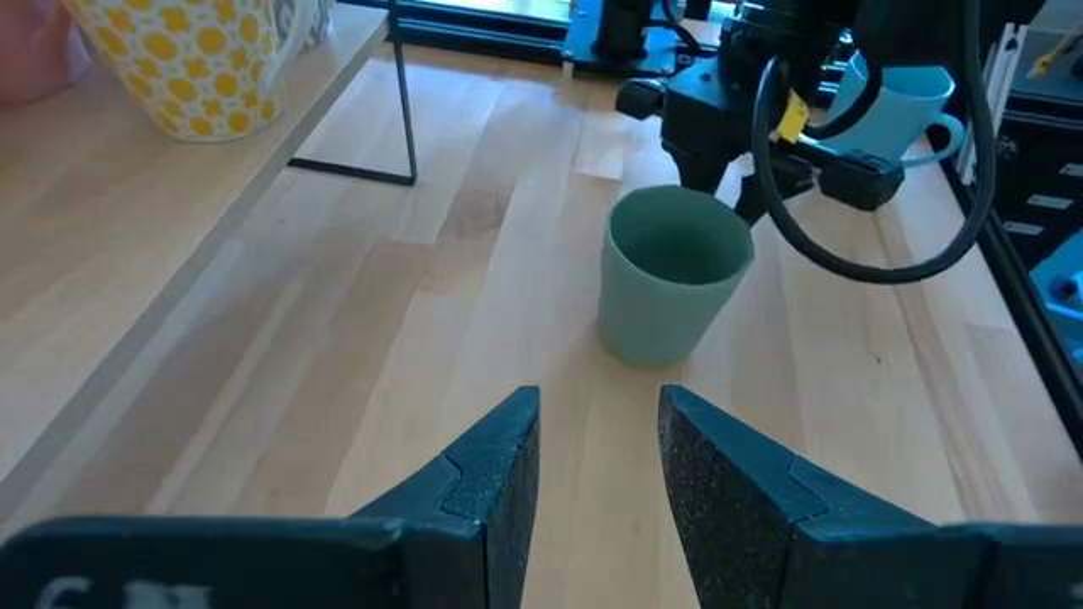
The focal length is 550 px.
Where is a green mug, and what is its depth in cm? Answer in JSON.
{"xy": [679, 251], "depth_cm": 38.0}
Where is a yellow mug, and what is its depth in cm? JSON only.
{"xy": [197, 60], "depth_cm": 23.7}
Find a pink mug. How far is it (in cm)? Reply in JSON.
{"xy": [43, 51], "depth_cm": 27.2}
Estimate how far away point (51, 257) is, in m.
0.221
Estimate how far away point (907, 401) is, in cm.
38.3
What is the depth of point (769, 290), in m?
0.440
